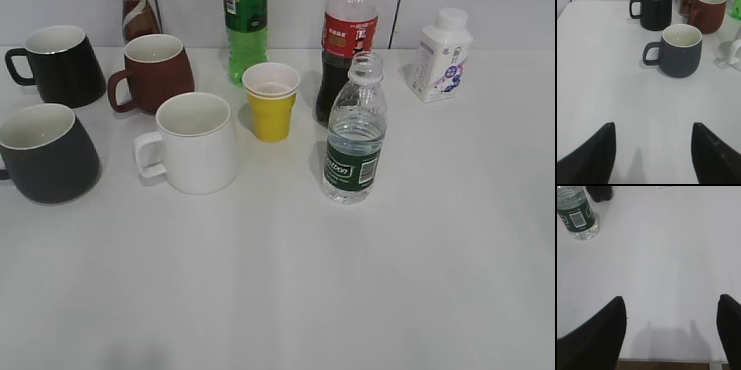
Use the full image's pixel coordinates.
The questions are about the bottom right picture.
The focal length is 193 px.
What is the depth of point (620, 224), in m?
0.41
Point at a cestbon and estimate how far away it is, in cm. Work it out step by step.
Position in the image: (575, 211)
Edge pixels: (559, 216), (588, 201)
Size in the image = √((588 − 559)² + (216 − 201)²) = 33 px
Physical size ≈ 5.4 cm
Depth = focal length × physical size / size in the image = 193 × 5.4 / 33 = 31.6 cm
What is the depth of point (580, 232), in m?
0.36
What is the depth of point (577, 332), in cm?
7.9
